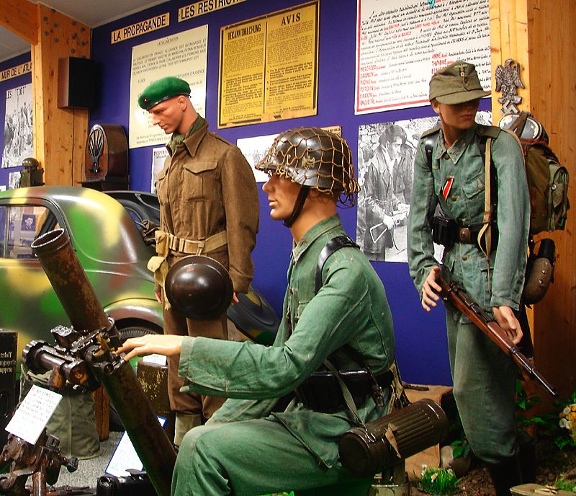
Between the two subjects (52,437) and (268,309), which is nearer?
(52,437)

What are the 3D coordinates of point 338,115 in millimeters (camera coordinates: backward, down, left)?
(-5285, -1008, -382)

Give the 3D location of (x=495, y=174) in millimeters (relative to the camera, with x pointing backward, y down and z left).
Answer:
(-2762, -294, -825)

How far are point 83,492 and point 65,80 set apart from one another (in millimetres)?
5685

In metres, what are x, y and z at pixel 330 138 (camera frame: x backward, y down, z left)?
(-2.16, -0.34, -0.13)

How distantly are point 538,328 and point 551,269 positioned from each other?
33.0 inches

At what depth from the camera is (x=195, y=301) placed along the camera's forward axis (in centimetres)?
283

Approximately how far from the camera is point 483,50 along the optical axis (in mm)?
4461

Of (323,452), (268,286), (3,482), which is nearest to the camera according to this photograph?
(323,452)

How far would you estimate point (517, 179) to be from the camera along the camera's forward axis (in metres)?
2.65

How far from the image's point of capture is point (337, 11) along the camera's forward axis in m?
5.35

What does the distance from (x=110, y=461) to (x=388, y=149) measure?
9.29ft

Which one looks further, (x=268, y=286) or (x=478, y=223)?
(x=268, y=286)

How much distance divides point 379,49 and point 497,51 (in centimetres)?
171

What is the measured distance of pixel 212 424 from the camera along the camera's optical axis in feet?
6.87

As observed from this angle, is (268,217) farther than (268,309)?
Yes

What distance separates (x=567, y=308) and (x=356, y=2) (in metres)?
2.81

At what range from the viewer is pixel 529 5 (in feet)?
11.1

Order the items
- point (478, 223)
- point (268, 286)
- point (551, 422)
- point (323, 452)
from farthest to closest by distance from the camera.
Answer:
point (268, 286) → point (551, 422) → point (478, 223) → point (323, 452)

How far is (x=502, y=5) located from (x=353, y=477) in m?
2.52

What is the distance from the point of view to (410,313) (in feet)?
15.8

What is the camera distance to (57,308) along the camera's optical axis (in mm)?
4559

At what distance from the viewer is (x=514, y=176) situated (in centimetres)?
266
